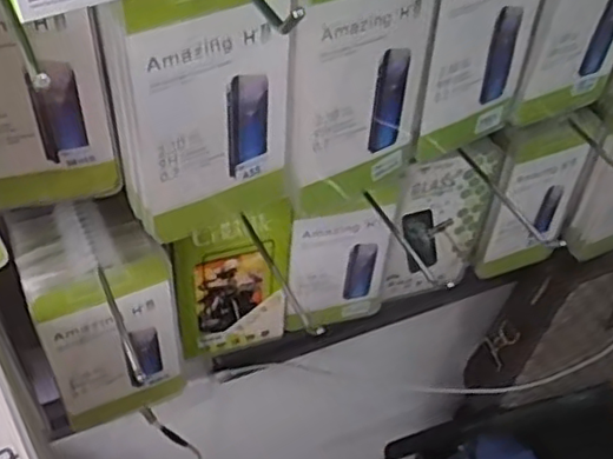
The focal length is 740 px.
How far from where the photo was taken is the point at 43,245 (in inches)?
19.50

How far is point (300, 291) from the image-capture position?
0.63 meters

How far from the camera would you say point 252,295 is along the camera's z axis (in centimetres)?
59.1

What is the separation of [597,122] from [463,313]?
1.485 feet

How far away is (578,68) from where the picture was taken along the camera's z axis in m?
0.53

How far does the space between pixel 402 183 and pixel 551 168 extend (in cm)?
16.3

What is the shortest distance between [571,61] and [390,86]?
0.16 metres

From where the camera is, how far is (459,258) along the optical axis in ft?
2.23

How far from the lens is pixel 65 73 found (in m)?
0.41

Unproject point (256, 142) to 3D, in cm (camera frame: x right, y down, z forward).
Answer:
(-2.9, -5.0, 43.0)

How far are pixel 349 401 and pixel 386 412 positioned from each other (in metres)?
0.06

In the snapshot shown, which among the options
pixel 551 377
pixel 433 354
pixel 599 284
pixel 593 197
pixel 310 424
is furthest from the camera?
pixel 310 424

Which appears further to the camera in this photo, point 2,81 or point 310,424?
point 310,424

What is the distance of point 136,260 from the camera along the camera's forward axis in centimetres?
48.7

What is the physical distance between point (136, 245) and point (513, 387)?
63.5 cm

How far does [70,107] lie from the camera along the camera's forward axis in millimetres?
421

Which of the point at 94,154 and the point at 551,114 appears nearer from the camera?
the point at 94,154

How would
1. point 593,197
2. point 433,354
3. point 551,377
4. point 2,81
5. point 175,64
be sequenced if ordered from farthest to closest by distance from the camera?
point 433,354
point 551,377
point 593,197
point 2,81
point 175,64

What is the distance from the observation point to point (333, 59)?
397 millimetres

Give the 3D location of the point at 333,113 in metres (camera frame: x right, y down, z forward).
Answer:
(0.015, -0.066, 0.422)

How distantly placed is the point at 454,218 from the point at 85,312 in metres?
0.32

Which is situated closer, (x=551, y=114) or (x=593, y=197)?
(x=551, y=114)

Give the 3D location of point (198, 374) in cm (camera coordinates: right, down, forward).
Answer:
(-11.2, 15.2, 77.7)
